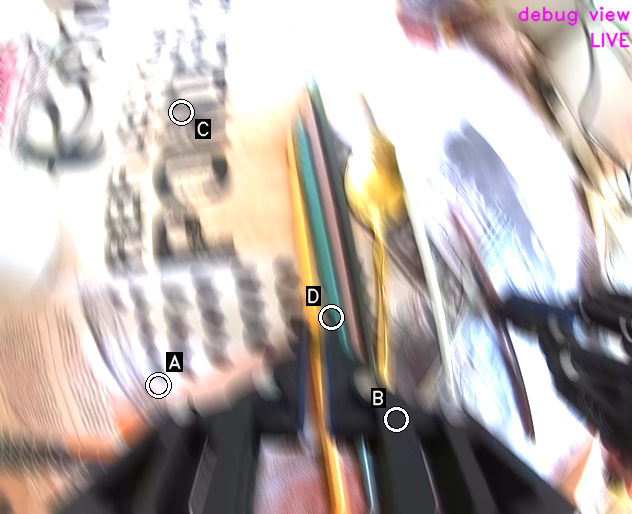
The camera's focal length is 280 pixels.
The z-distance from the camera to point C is 13cm.
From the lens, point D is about 13cm away.
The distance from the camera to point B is 6cm.
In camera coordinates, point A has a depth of 11cm.
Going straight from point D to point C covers 14cm.
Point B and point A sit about 11cm from each other.
